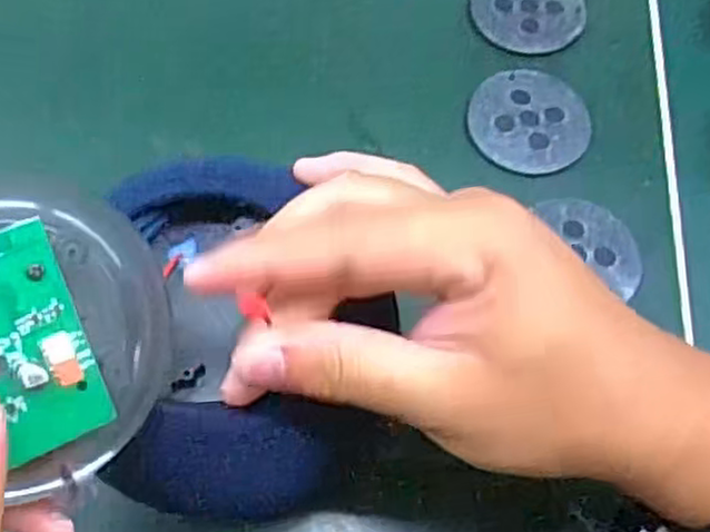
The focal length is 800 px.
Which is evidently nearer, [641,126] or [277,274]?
[277,274]

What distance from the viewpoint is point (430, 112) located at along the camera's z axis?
422 millimetres

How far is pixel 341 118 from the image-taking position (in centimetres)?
42.4

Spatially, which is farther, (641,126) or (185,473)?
(641,126)

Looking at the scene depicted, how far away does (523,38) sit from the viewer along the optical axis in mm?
442

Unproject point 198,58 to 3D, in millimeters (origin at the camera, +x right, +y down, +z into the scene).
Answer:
(-86, -113, 439)

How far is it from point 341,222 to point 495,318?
0.050 meters

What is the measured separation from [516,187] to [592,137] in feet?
0.162

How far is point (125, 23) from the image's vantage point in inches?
17.41

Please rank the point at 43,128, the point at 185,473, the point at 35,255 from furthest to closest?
the point at 43,128
the point at 185,473
the point at 35,255

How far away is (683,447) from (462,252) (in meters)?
0.095

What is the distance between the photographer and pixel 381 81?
0.432 meters

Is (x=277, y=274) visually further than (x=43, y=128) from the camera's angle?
No

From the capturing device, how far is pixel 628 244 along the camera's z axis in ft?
1.297

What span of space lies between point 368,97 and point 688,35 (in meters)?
0.176

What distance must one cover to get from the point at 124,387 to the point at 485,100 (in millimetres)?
264

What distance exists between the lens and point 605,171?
1.342ft

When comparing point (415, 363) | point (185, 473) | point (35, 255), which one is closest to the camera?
point (35, 255)

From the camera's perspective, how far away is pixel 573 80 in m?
0.434

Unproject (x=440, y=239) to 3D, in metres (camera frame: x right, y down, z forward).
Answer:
(0.023, -0.007, 0.220)

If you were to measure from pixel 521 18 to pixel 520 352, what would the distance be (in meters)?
0.277

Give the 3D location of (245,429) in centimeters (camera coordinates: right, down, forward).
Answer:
(-4.7, 7.0, 34.0)

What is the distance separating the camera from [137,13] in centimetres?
44.6
